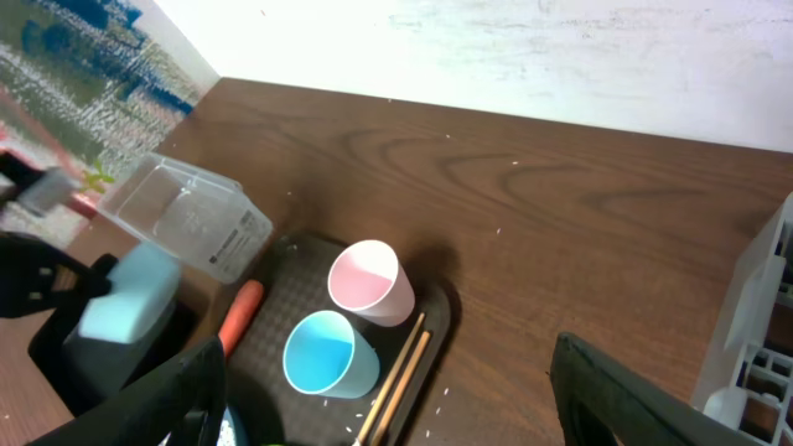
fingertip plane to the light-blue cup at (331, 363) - 9.8in
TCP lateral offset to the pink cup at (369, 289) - 1.0in left
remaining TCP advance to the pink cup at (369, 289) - 11.4in
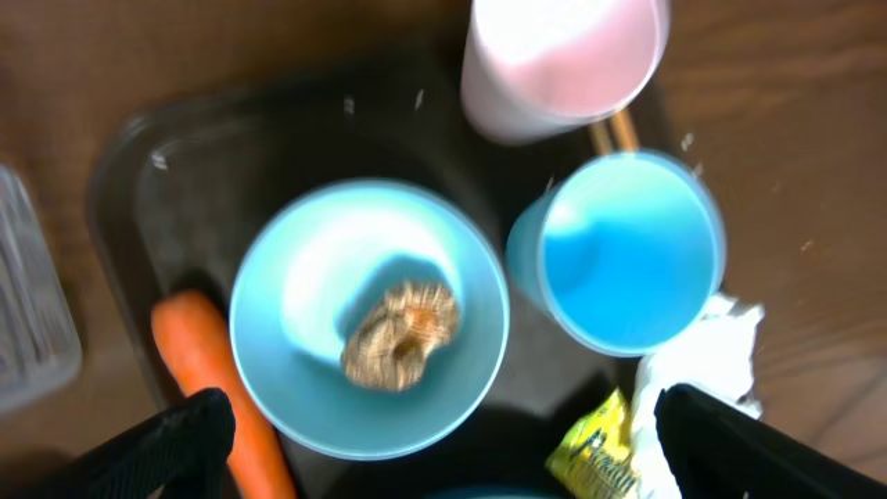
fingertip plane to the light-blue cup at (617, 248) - 5.3in
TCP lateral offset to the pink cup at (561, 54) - 1.9in right
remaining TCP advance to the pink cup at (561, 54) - 5.1in
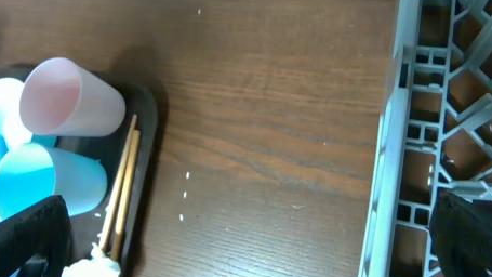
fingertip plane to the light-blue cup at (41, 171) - 8.3in
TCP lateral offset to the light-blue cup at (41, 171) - 8.3in left
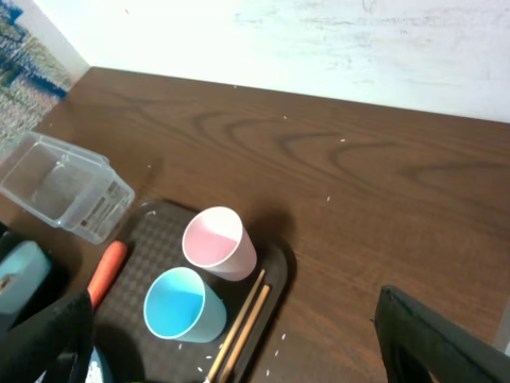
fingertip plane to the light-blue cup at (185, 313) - 9.8in
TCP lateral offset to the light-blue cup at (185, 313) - 2.6in left
